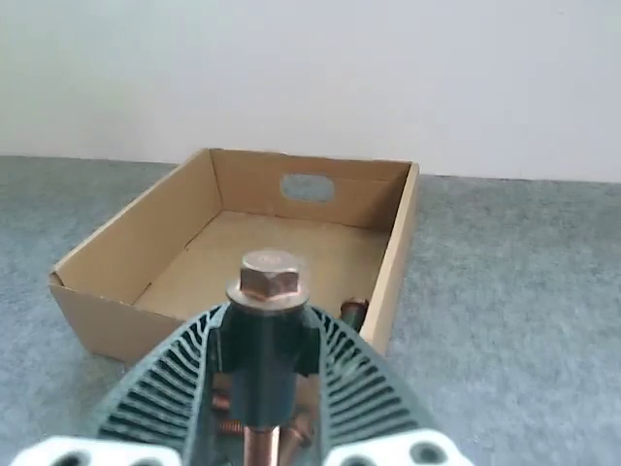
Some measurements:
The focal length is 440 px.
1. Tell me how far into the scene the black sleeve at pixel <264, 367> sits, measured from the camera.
11.2 cm.
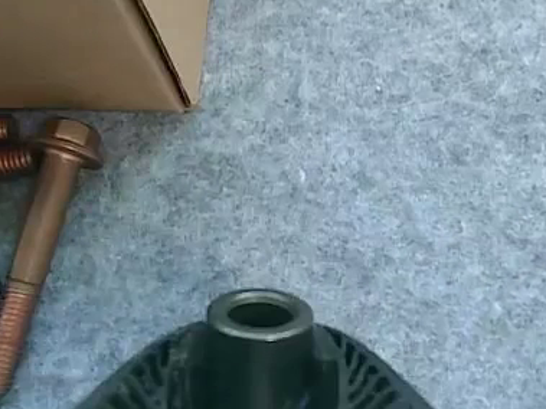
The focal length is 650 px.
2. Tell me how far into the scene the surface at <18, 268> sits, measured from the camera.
17.1 cm.
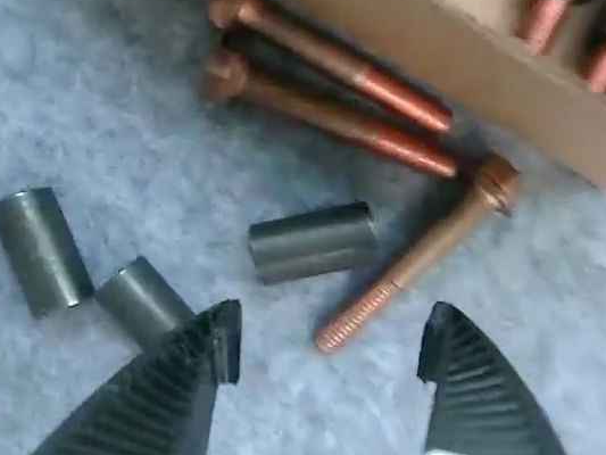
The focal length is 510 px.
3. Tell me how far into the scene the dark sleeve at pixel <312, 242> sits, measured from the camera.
13.2 cm.
